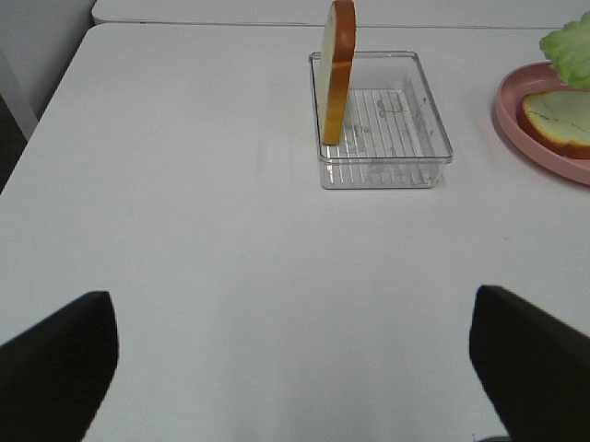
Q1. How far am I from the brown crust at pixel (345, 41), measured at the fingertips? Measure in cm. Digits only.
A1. 37.1

